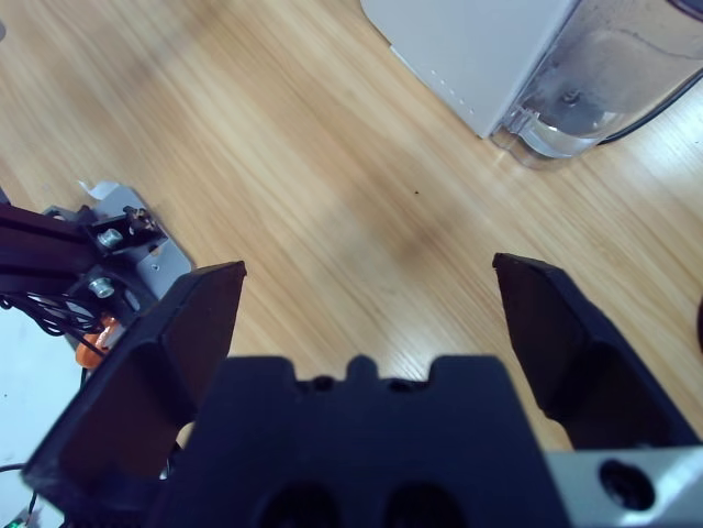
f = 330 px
Query: Estimate the distance between the camera and the point at 413,140. (in m)
Result: 0.297 m.
Query: Estimate how far from the lens the point at 390,373 is. (in m)
Result: 0.279 m.
Query: Using depth, how far is the point at 35,223 from the point at 390,373 (m)?
Result: 0.279 m.
Query: The point at 141,227 is how far from the camera (m)?
Result: 0.269 m.
Query: In this image, is the point at 595,160 over 0.1 m away from the camera?
Result: Yes.
Query: If I'm looking through this camera, how far away is the point at 638,262 (m)?
Result: 0.278 m.
